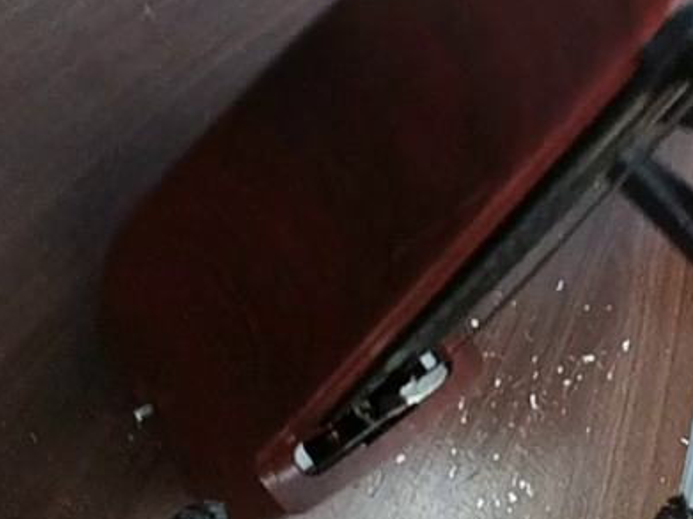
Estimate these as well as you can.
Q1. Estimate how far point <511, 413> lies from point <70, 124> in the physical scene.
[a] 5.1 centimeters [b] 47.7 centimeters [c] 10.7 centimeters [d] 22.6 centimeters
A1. [d]

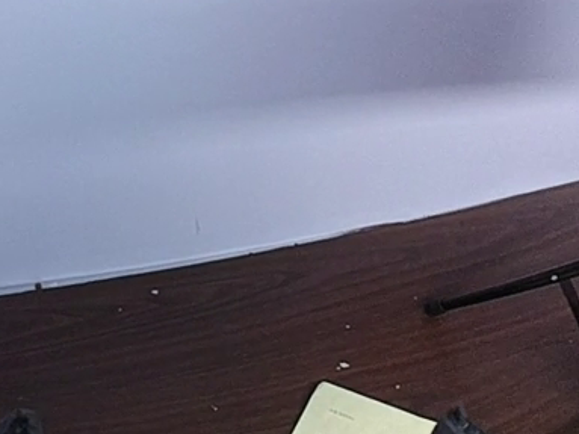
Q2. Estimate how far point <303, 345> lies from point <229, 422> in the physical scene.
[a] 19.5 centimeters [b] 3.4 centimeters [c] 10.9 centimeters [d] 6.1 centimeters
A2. [c]

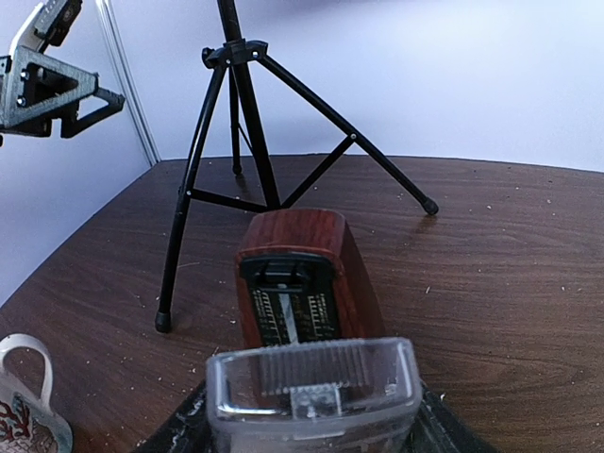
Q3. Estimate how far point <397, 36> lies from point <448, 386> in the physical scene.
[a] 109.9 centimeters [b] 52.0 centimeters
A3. [b]

